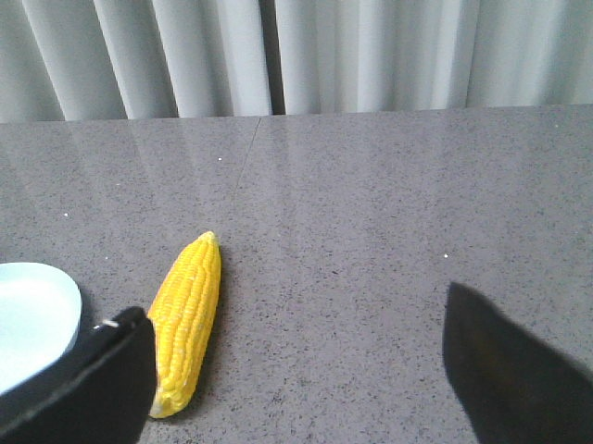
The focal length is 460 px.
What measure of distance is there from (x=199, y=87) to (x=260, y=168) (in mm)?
227

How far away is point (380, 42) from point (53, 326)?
0.531 meters

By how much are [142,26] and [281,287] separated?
489mm

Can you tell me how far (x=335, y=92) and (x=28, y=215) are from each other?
456 mm

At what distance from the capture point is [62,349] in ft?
1.162

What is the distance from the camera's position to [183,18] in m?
0.666

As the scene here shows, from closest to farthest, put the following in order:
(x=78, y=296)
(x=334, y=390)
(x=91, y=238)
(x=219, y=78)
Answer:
(x=334, y=390) < (x=78, y=296) < (x=91, y=238) < (x=219, y=78)

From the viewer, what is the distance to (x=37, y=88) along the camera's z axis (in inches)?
29.92

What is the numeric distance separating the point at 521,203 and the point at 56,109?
2.371ft

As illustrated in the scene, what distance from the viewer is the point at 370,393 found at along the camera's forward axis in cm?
32.3

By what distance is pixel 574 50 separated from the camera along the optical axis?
644 millimetres

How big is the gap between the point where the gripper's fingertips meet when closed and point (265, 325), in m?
0.272

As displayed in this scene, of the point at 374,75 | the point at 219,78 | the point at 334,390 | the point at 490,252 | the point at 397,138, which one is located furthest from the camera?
the point at 219,78

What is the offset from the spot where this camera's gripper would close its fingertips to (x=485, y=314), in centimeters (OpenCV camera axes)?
(3.9, -0.9, -1.6)

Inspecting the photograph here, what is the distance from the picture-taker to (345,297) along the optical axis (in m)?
0.398

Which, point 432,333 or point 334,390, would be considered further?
point 432,333

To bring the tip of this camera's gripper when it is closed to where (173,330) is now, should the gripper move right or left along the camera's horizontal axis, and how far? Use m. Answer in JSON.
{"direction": "left", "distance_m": 0.087}

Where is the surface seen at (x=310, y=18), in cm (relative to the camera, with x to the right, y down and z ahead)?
(2.4, -27.3, 65.0)

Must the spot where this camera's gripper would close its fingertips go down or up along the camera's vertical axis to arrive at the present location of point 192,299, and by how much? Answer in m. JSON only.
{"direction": "down", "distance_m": 0.035}

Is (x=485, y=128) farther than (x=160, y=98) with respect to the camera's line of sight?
No

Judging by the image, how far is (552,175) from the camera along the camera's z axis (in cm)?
52.5

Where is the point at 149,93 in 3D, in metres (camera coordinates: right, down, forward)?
(-0.233, -0.190, 0.743)

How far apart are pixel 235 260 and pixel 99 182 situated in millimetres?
253

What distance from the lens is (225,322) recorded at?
386 millimetres

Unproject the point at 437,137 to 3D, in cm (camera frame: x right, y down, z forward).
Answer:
(19.5, -10.0, 62.1)

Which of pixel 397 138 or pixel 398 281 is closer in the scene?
pixel 398 281

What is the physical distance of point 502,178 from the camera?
1.730 feet
